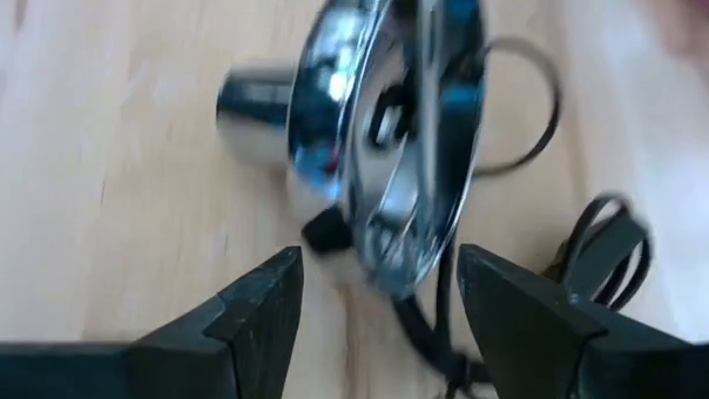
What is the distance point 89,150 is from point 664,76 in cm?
31.9

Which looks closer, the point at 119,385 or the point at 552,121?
the point at 119,385

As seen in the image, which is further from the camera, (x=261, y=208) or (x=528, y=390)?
(x=261, y=208)

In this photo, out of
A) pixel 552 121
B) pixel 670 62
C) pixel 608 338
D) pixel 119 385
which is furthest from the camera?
pixel 670 62

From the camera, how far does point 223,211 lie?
15.6 cm

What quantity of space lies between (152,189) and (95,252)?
0.03 meters

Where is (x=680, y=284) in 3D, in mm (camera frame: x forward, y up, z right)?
(198, -44, 169)

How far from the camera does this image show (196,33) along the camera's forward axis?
0.578 ft

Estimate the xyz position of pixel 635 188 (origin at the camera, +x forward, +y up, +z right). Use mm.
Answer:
(210, 6, 154)

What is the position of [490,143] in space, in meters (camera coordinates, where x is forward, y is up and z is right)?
(0.196, 0.029, 0.069)

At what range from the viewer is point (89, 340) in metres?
0.13

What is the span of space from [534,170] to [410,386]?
123 mm

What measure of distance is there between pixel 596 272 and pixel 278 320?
0.14 meters

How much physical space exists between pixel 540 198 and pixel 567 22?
0.12 m

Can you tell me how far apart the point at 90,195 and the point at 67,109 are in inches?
1.53

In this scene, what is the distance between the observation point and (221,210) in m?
0.16

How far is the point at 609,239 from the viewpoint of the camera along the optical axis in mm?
162

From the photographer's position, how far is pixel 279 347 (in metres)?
0.08

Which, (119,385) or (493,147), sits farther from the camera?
(493,147)

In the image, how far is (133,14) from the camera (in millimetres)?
171

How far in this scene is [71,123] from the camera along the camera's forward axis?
0.499ft

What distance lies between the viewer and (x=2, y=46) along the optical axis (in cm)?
15.4

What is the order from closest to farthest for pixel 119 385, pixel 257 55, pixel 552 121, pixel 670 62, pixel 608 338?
1. pixel 119 385
2. pixel 608 338
3. pixel 257 55
4. pixel 552 121
5. pixel 670 62
